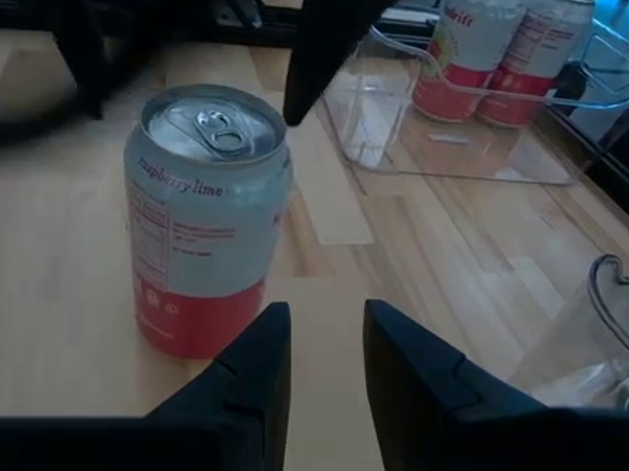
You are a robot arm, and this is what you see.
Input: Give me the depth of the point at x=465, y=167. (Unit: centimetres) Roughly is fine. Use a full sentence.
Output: The distance from the camera to the point at x=465, y=167 is 42 cm.
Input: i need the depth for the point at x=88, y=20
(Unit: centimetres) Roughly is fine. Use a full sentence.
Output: The point at x=88, y=20 sits 13 cm from the camera.
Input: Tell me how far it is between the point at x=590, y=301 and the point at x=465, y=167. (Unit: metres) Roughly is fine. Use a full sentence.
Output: From the point at x=590, y=301 to the point at x=465, y=167 it is 0.26 m.
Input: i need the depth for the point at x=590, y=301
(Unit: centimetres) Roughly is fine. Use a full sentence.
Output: From where the picture was taken, the point at x=590, y=301 is about 17 cm away.
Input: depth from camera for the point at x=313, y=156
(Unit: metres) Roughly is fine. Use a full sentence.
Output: Seen from the camera, the point at x=313, y=156 lies at a depth of 0.39 m.
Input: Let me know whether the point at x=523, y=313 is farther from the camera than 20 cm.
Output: yes
